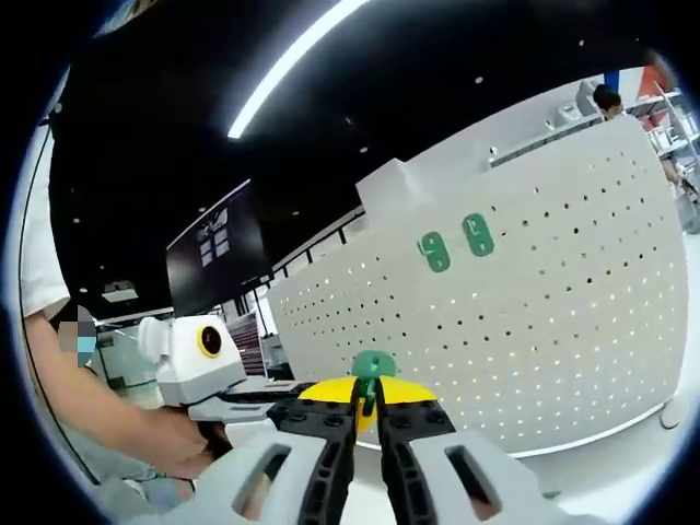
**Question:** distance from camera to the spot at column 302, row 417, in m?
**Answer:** about 0.061 m

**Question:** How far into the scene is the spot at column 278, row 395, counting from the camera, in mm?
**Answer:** about 139 mm

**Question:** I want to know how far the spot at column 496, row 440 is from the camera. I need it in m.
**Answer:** about 0.209 m

